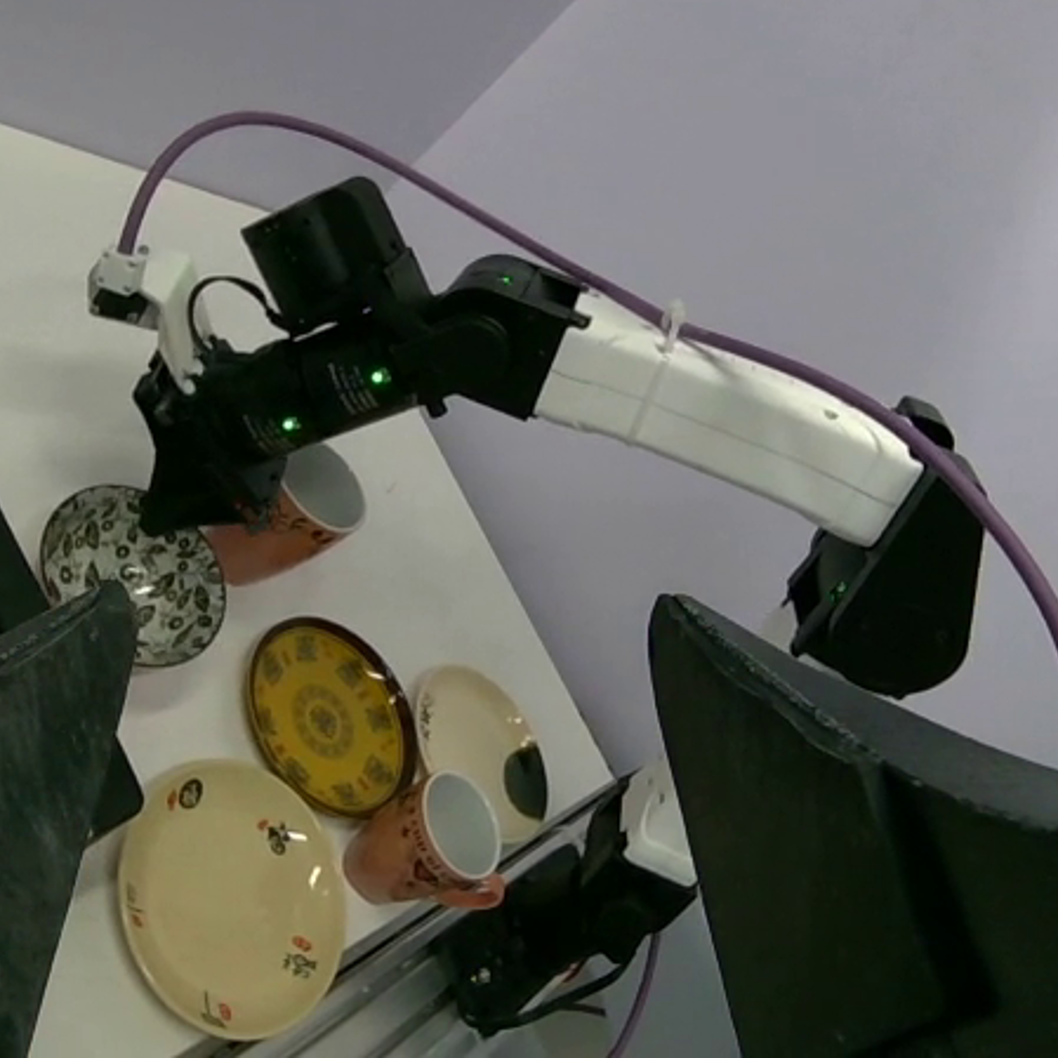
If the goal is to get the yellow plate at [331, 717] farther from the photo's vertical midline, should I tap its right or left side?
Right.
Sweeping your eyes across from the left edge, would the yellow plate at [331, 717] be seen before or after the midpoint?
Before.
